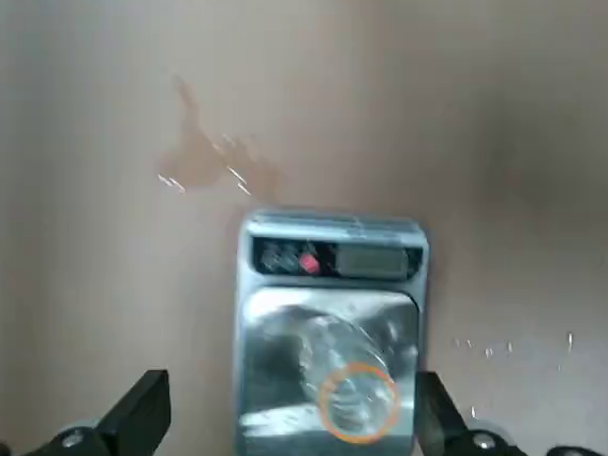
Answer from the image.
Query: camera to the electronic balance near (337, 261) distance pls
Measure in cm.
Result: 33.5
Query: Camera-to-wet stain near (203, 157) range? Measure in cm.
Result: 35.6
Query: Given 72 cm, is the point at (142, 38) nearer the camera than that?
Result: yes
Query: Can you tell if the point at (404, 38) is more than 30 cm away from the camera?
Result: yes
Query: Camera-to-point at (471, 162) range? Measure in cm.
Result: 36.6
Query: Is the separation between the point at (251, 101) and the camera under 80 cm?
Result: yes
